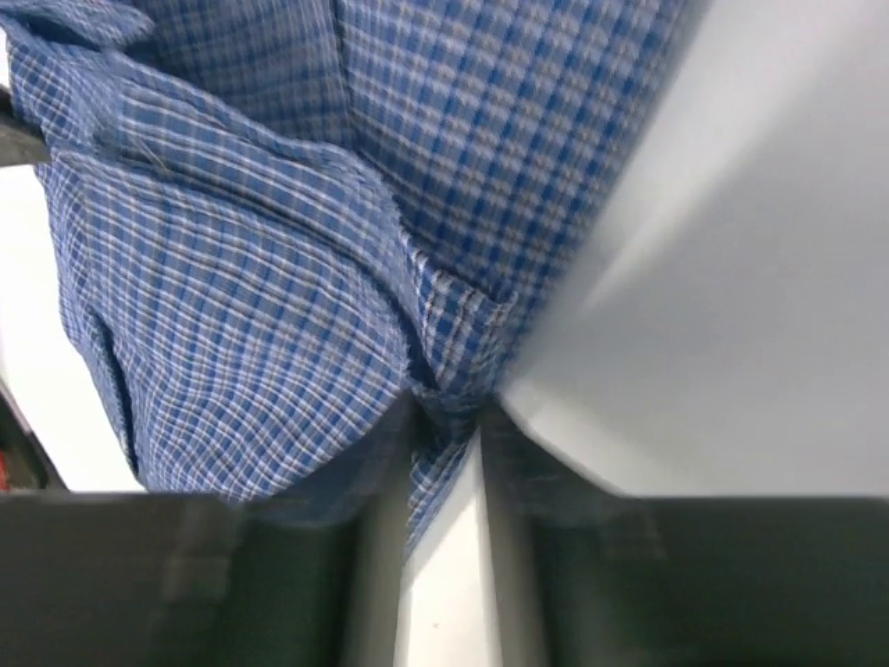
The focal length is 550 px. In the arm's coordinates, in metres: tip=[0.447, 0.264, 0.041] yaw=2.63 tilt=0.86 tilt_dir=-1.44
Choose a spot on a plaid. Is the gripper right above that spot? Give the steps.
Plaid: pixel (322, 207)
Where the gripper would land: (446, 398)
Error right in the image ≈ -0.045 m
Error up in the image ≈ 0.052 m
Image right, in the arm's axes = (cos(yaw), sin(yaw)) = (cos(2.63), sin(2.63)) = (-0.872, 0.490)
Image up, in the arm's axes = (-sin(yaw), cos(yaw)) = (-0.490, -0.872)
Move = error right × image right + error up × image up = -0.045 × (-0.872, 0.490) + 0.052 × (-0.490, -0.872) = (0.014, -0.067) m
New position = tip + move = (0.447, 0.264) + (0.014, -0.067) = (0.461, 0.197) m
Length of the move = √(0.014² + (-0.067)²) = 0.068 m
Lined up (within 0.02 m)? 0.068 ≥ 0.02, so no
